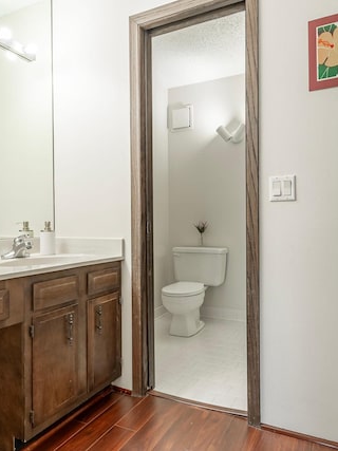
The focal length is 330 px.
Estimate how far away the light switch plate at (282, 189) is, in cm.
150.8
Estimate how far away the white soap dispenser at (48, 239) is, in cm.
203.1
